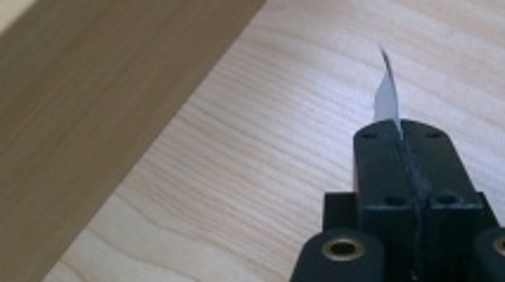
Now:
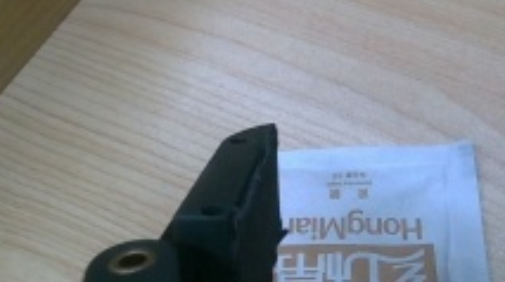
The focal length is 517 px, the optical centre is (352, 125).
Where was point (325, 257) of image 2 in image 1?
hidden
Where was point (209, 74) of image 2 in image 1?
[372, 103]
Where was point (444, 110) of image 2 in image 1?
out of view
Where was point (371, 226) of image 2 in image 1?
out of view
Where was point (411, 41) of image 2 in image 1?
out of view
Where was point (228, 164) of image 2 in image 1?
on the gripper
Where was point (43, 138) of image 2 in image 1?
[226, 147]
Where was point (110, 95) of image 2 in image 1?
[283, 114]
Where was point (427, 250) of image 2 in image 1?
out of view
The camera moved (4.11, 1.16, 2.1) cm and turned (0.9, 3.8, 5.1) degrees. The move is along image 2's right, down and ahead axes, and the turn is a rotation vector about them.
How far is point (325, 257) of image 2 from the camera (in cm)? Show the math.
Same point in image 1: hidden, so can't triangulate
Estimated depth ~ 13.5 cm
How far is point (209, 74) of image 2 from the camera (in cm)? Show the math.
Same point in image 1: (372, 103)
Lens distortion: small
With the camera's turn undone = (372, 103) rotated by (-0.9, -3.8, -5.1) degrees = (336, 111)
Shift in x = 336 - 209 = 127 px
Pixels from centre = 336 - 352 = -16 px
Depth = (focal length * move right - pixels from centre * move ahead) / shift = (517 * 4.11 - (-16) * 2.1) / 127 = (2124.87 - (-33.6)) / 127 = 2158.47 / 127 = 17.0 cm
